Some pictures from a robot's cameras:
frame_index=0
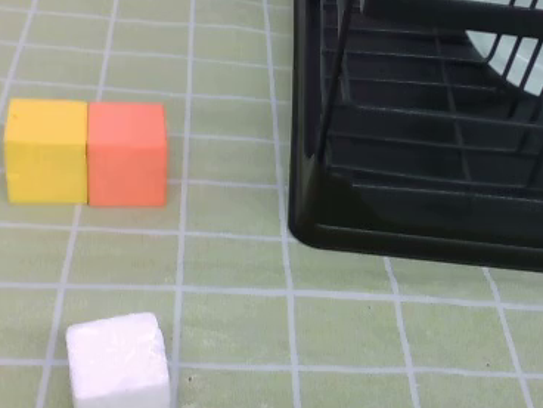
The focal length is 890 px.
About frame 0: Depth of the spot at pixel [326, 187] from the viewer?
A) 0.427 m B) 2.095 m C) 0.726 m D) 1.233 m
A
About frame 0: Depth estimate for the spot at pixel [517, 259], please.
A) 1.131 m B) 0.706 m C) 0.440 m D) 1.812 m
C
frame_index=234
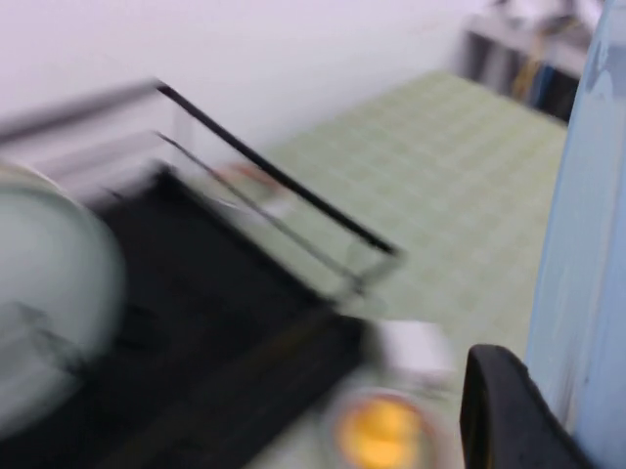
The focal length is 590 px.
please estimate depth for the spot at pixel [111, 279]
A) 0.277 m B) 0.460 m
B
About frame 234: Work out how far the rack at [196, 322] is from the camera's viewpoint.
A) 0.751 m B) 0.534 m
B
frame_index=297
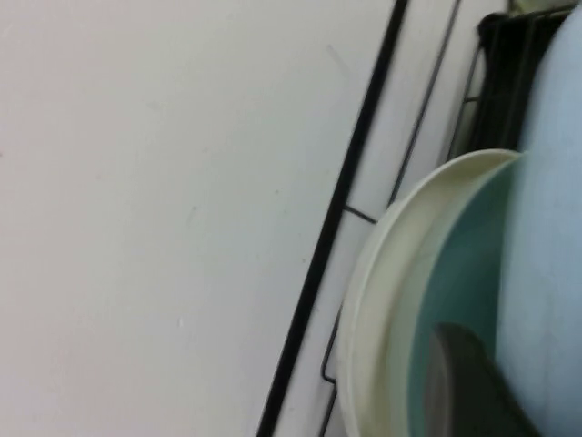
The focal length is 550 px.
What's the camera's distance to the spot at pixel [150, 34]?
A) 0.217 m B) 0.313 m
B
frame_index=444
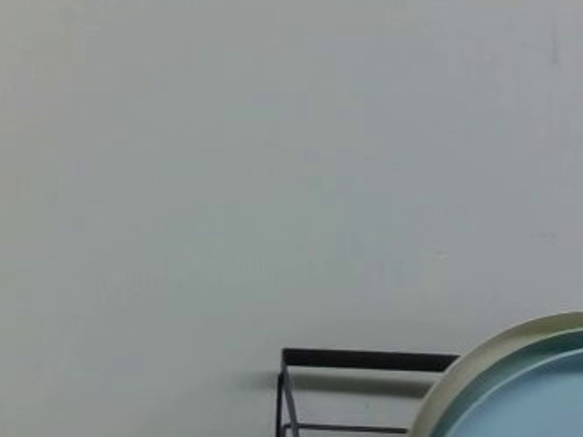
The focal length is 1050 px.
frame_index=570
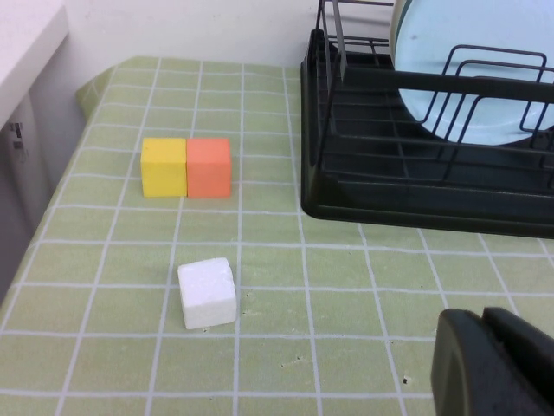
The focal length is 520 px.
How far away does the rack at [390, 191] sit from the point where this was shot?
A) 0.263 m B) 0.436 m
B
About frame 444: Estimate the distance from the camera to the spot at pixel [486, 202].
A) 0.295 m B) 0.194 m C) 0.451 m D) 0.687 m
D
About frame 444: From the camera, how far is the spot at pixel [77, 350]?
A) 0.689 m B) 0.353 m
A
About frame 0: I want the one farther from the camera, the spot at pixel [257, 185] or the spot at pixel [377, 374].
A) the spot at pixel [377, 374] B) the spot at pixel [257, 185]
B
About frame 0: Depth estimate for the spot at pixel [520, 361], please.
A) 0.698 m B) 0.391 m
B
